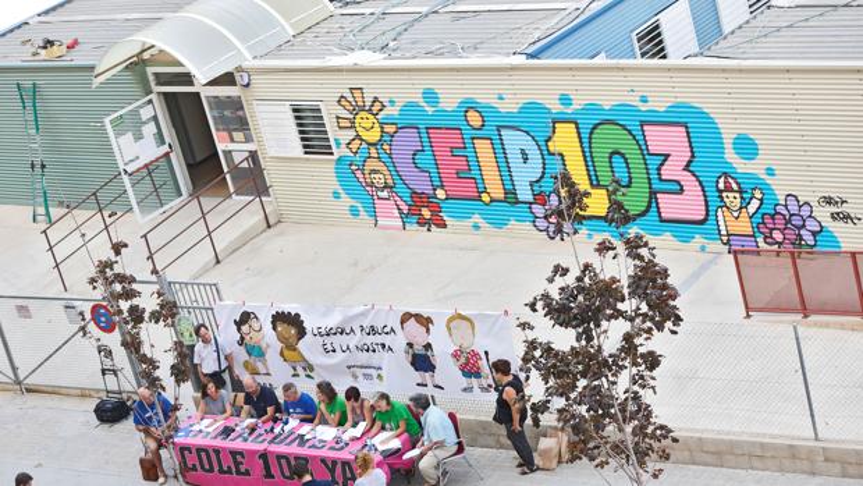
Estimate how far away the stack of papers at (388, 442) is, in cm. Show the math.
Edge pixels: (373, 443), (398, 438)
Real size ~ 30.2 cm
Apparent size = sqrt((398 - 373)**2 + (443 - 438)**2) = 25 px
Focal length ~ 1600 px
Depth = focal length * real size / apparent size = 1600 * 30.2 / 25 = 1932.8 cm
